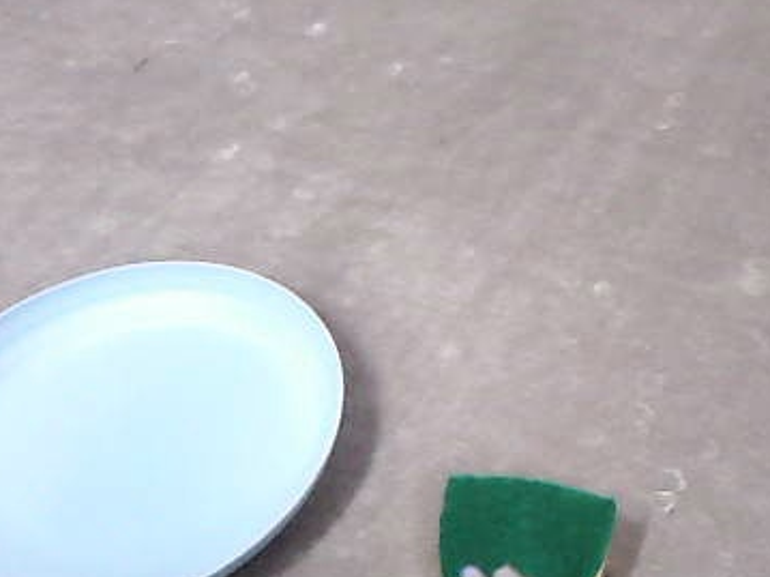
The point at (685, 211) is 0.0 inches above the work surface.
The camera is 13.5 inches above the work surface.
